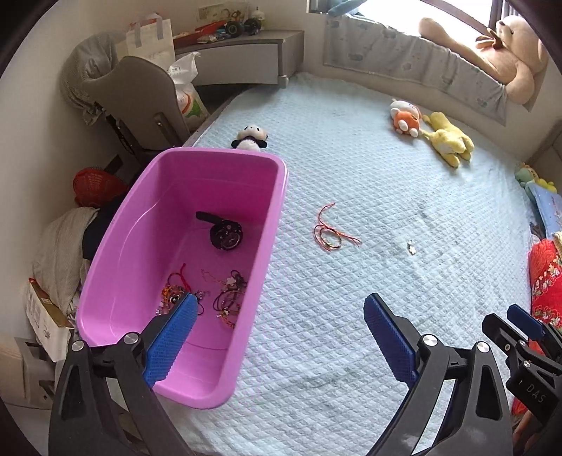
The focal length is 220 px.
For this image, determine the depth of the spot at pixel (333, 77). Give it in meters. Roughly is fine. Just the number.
0.92
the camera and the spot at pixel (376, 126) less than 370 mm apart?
no
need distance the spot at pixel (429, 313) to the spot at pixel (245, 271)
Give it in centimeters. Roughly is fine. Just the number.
41
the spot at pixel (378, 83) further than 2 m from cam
no
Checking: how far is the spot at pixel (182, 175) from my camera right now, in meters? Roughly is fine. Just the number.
0.38
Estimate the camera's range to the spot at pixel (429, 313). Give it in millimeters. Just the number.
367
